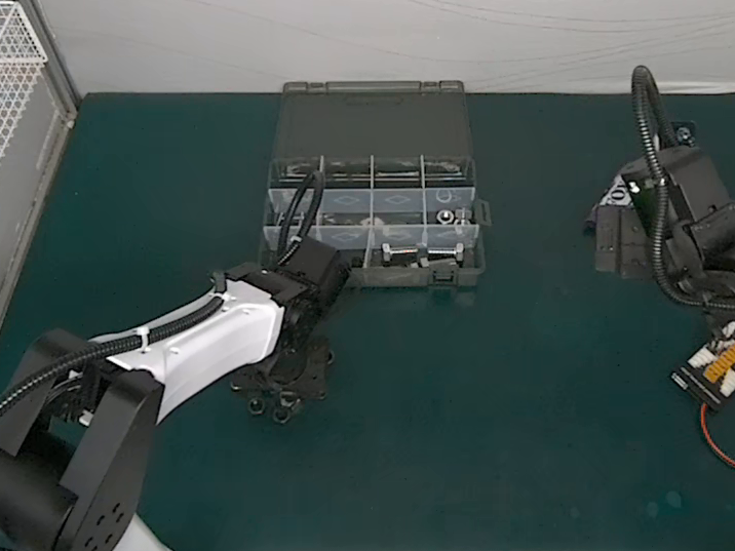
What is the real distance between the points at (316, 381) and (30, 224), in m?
0.592
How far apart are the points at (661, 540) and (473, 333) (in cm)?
33.0
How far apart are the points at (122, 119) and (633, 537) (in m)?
0.949
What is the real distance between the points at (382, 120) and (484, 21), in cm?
22.3
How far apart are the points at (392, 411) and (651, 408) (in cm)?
31.4
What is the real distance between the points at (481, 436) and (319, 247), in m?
0.322
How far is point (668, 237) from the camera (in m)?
0.580
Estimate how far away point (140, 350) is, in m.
0.509
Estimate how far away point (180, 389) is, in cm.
53.0
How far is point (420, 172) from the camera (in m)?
1.080
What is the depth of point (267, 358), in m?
0.648
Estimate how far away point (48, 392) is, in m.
0.453
